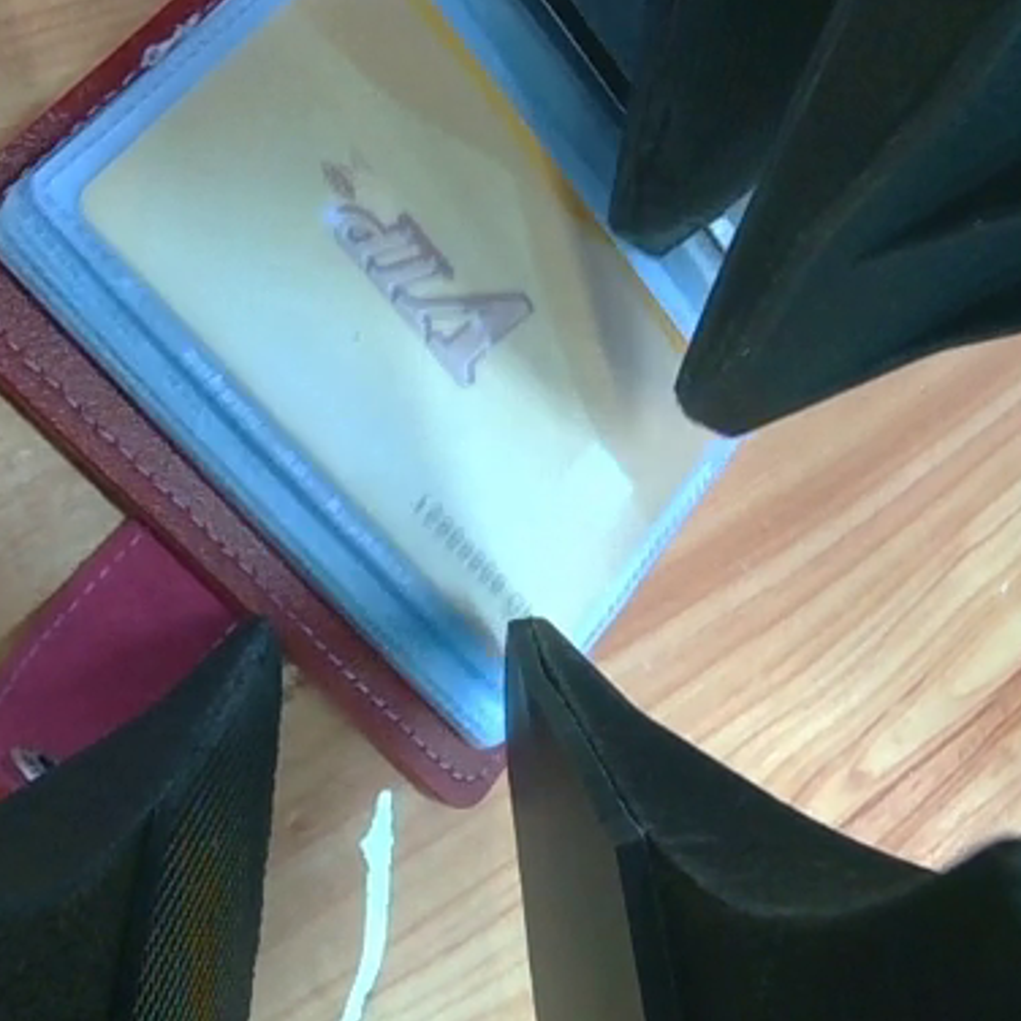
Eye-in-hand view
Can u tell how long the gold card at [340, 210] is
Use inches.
3.4 inches
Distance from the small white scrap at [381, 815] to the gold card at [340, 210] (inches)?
3.2 inches
